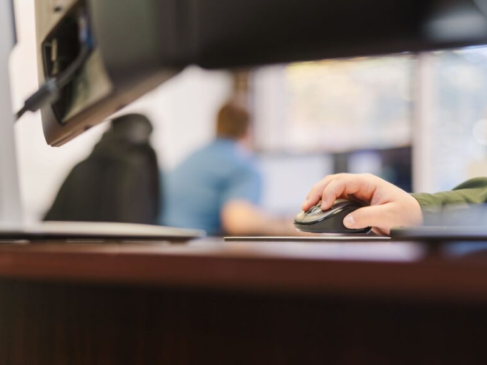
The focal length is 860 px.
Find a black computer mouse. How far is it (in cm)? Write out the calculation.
Position in the image: (329, 218)
Opposite edges: (293, 222), (366, 205)
Span in pixels = √((366 − 293)² + (222 − 205)²) = 75 px
Physical span ≈ 9.6 cm
Distance = focal length × physical span / span in pixels = 860 × 9.6 / 75 = 110.1 cm
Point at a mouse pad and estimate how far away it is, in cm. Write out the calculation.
Position in the image: (305, 238)
Opposite edges: (223, 239), (389, 238)
Span in pixels = √((389 − 223)² + (239 − 238)²) = 166 px
Physical span ≈ 19.8 cm
Distance = focal length × physical span / span in pixels = 860 × 19.8 / 166 = 102.6 cm
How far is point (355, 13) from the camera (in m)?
1.032
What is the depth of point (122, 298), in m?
1.004
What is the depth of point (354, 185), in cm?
111.9
